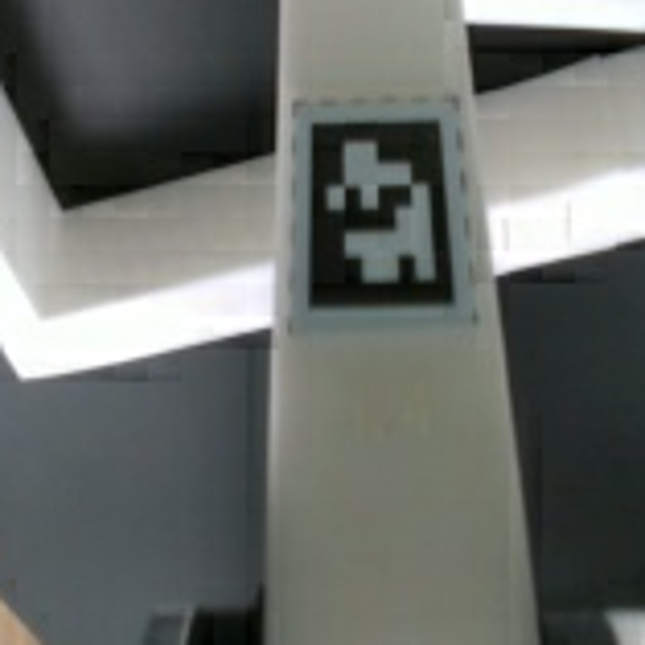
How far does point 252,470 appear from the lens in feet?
1.140

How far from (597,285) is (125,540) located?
0.274 metres

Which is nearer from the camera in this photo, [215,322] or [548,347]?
[215,322]

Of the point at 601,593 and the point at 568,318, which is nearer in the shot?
the point at 568,318

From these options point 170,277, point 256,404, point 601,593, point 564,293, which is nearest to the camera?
point 170,277

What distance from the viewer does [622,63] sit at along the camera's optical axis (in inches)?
8.37

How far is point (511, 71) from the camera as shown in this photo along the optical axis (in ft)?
0.720

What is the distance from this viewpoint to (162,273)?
9.24 inches

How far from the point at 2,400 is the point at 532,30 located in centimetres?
26.1

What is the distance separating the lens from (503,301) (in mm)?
277

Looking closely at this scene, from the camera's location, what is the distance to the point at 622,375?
0.300m

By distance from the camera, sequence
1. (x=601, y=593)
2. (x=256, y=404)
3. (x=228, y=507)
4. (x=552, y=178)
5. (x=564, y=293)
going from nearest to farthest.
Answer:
1. (x=552, y=178)
2. (x=564, y=293)
3. (x=256, y=404)
4. (x=228, y=507)
5. (x=601, y=593)

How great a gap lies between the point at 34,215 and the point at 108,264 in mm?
28

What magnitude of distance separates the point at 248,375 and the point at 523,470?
5.86 inches

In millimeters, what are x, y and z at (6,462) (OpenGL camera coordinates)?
(-166, -41, -350)

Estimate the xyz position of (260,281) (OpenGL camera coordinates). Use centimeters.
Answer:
(-2.1, 0.8, -22.6)

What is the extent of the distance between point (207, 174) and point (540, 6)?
0.128 meters

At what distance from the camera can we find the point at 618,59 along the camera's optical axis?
21.3 centimetres

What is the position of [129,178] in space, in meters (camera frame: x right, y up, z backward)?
(-0.073, 0.031, -0.250)

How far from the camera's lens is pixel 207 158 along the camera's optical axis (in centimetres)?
24.3

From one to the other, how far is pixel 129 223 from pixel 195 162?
0.092ft

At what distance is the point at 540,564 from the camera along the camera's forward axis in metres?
0.392

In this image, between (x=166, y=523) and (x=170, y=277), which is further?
(x=166, y=523)
